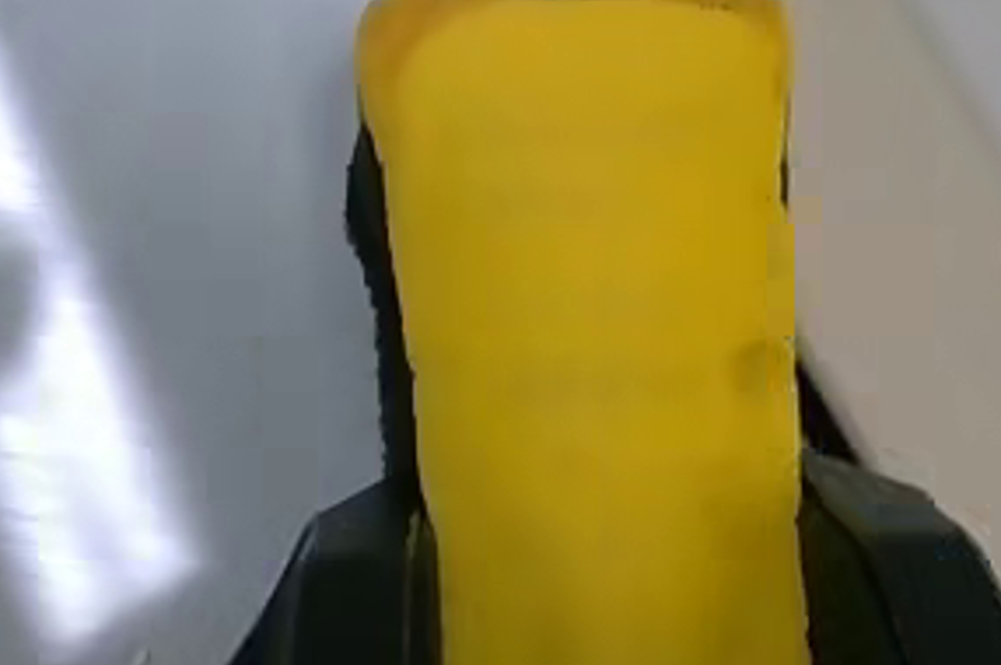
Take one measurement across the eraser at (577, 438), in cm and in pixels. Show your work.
Real size ~ 2.6 cm
Edges: (417, 446), (798, 428)
Size in the image = sqrt((798 - 417)**2 + (446 - 428)**2) = 381 px
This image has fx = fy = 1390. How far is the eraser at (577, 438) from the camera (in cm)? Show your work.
Depth = focal length * real size / size in the image = 1390 * 2.6 / 381 = 9.5 cm
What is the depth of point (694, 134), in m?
0.10
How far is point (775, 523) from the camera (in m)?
0.09
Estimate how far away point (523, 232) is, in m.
0.09
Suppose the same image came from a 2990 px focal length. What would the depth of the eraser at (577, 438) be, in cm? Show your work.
Depth = focal length * real size / size in the image = 2990 * 2.6 / 381 = 20.4 cm
